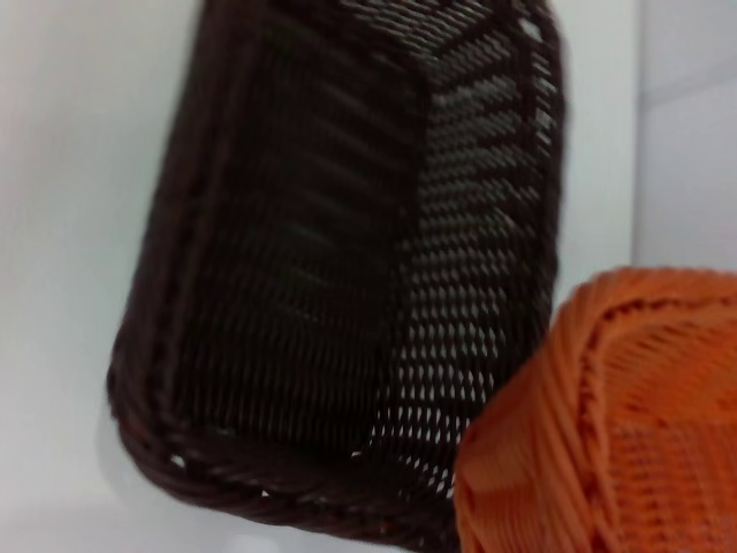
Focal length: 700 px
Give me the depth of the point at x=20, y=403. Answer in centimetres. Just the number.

26.8

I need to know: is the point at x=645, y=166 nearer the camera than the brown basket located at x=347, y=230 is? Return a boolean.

false

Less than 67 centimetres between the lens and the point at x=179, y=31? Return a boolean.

true

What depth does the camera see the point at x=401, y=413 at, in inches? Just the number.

14.5

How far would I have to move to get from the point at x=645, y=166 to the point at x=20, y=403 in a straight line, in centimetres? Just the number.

49.8

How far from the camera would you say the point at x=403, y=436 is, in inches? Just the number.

14.2

